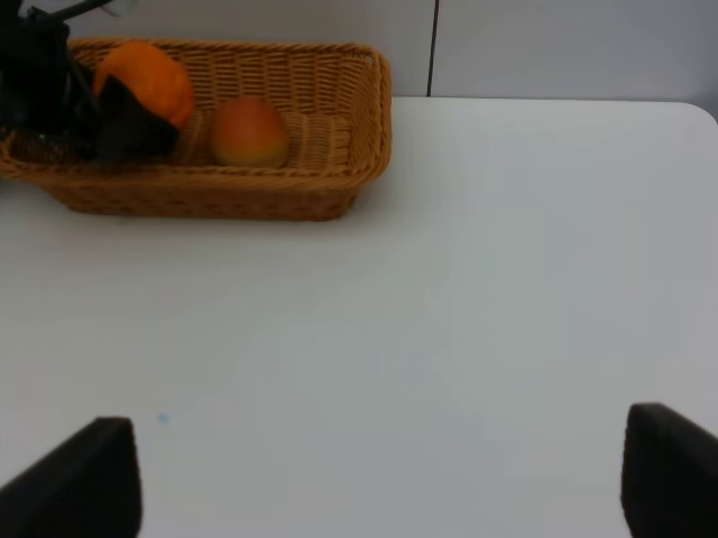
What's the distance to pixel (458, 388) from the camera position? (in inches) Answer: 18.0 inches.
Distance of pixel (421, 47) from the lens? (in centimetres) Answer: 66.1 centimetres.
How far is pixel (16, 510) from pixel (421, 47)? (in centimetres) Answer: 63.2 centimetres.
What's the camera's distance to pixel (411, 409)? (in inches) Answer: 17.5 inches.
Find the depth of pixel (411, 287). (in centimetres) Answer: 51.9 centimetres.
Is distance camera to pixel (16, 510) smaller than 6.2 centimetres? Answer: No.
